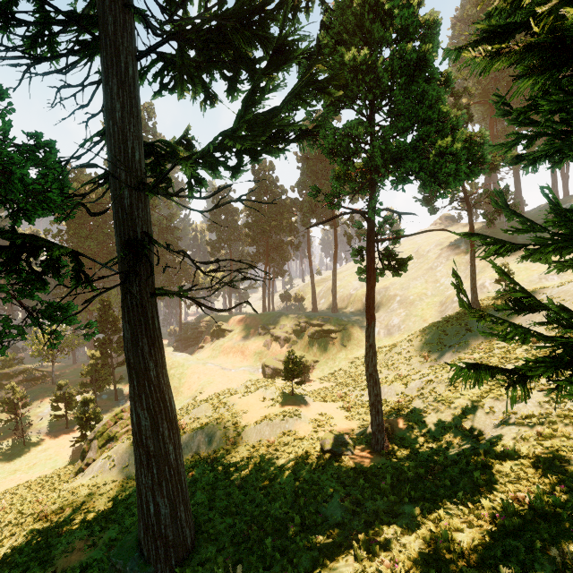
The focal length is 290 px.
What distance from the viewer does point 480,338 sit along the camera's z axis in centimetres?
2364

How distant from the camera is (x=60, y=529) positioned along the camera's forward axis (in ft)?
48.3

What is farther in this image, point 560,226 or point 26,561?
point 26,561

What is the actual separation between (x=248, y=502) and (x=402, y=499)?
7.04 metres

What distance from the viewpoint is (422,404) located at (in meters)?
16.1

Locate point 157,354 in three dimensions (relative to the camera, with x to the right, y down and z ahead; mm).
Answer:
(-5115, 2673, 11328)

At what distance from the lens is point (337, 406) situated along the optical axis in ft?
72.4

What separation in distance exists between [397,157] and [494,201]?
9697mm

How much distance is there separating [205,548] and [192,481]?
516 centimetres

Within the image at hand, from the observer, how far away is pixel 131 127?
11336mm

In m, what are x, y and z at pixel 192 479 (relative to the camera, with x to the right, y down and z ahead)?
(-5.34, 10.91, 16.20)

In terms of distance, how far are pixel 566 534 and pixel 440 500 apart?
337cm

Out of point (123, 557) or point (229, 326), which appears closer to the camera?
point (123, 557)

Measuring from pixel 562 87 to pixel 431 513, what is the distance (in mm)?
10515

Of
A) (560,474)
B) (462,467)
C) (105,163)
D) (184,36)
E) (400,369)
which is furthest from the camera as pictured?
(105,163)

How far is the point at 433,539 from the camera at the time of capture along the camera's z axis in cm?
742

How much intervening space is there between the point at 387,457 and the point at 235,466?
8.20 meters

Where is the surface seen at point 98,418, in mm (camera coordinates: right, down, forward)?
(-19930, 13965, 30297)

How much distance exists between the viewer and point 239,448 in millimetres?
17875

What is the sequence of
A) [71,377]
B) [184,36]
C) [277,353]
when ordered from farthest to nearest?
[71,377] → [277,353] → [184,36]

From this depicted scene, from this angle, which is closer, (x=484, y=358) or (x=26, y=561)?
(x=26, y=561)

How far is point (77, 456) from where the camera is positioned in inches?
1187

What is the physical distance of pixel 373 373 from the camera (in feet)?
46.1
